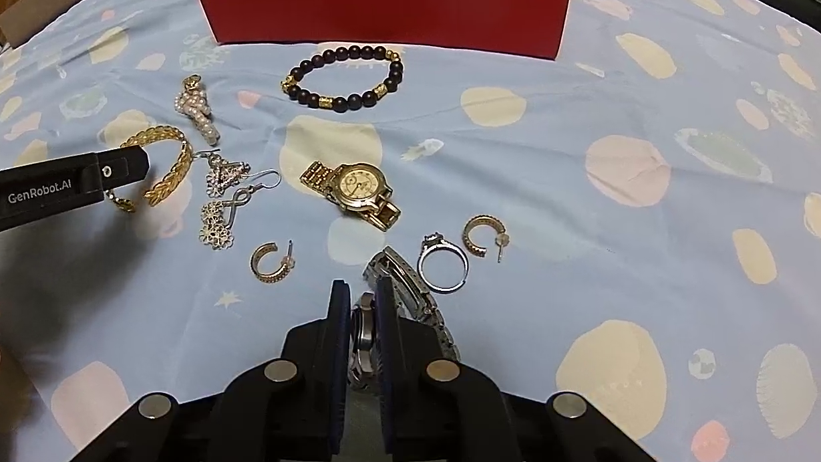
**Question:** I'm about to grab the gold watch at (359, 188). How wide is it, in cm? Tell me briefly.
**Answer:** A grasp on the gold watch at (359, 188) requires a jaw opening of about 2.3 cm.

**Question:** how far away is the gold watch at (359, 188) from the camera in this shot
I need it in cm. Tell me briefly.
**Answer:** The estimated depth of the gold watch at (359, 188) from the camera is 17.2 cm.

